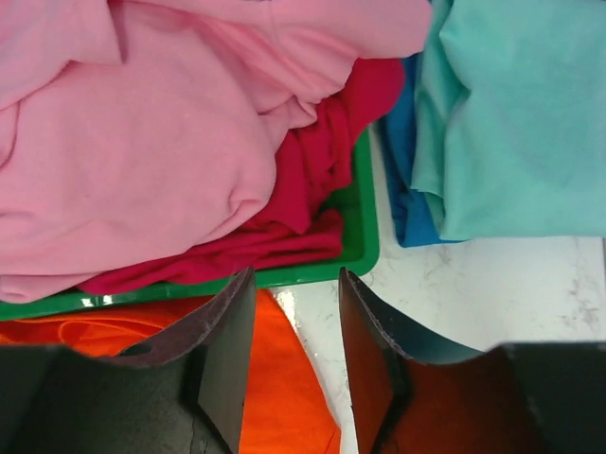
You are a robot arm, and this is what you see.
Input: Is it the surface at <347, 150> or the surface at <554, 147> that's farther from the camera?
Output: surface at <554, 147>
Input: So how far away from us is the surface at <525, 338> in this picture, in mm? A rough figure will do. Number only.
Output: 357
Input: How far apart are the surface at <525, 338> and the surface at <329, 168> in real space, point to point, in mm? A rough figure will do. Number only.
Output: 268
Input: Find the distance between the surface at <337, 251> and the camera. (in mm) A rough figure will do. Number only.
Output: 265
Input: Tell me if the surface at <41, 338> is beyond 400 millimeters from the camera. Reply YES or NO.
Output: NO.
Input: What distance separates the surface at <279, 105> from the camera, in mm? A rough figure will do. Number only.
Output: 234
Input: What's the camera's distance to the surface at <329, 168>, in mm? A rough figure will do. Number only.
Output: 260
